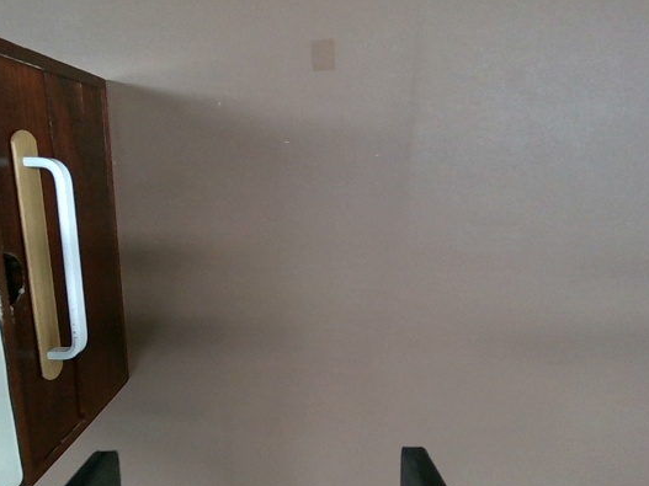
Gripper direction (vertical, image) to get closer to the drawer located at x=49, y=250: up.
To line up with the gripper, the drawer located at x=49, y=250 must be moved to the right in this image.
